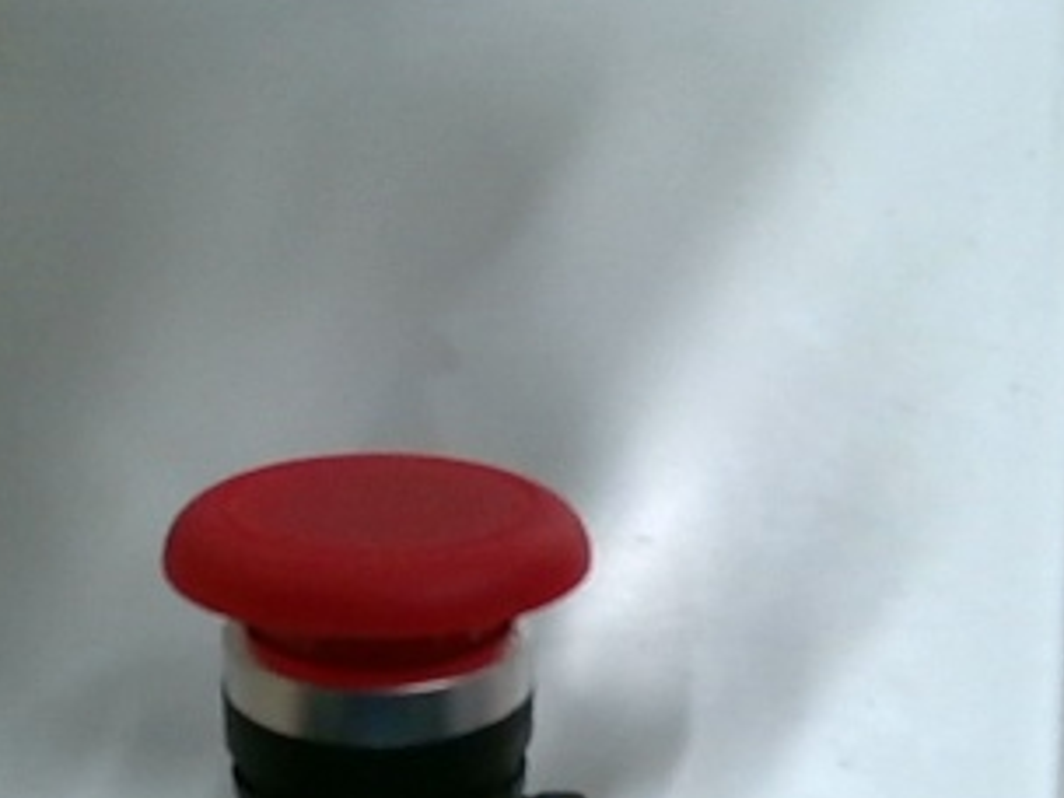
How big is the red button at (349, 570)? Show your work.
Physical span ≈ 4.1 cm
Edges: (166, 570), (582, 570)
Span in pixels = 582 − 166 = 416 px
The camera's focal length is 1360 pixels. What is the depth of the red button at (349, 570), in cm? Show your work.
Depth = focal length × physical span / span in pixels = 1360 × 4.1 / 416 = 13.4 cm
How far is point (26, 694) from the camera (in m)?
0.193
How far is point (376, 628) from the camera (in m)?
0.125
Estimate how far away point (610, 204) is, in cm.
18.6
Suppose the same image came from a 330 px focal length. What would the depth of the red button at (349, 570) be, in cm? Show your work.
Depth = focal length × physical span / span in pixels = 330 × 4.1 / 416 = 3.3 cm
